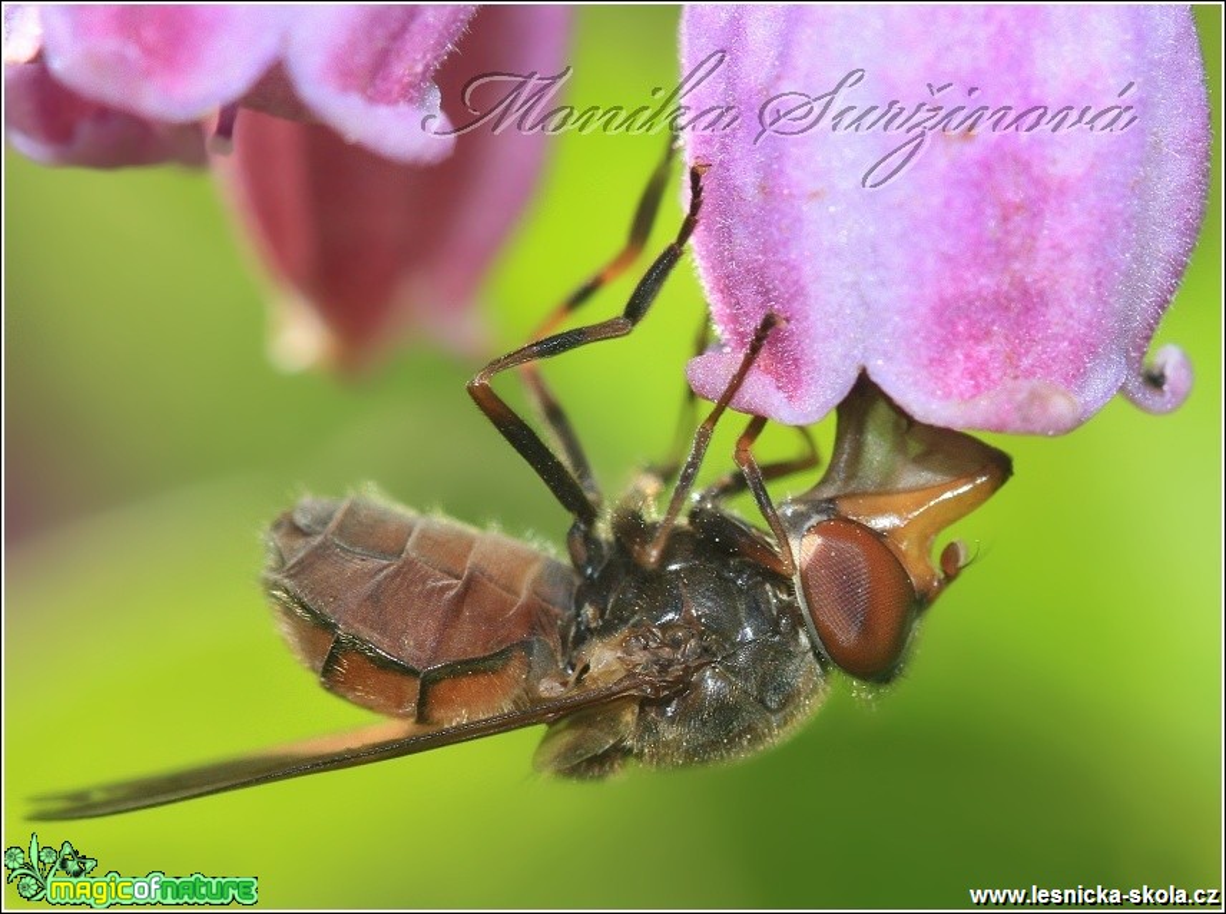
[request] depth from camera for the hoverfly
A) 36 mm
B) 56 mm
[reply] A
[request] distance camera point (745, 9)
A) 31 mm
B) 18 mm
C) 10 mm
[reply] A
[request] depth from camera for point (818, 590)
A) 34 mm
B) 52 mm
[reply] A
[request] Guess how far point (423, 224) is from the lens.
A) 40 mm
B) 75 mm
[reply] A
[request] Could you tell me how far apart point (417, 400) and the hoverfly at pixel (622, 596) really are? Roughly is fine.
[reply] 9 mm.
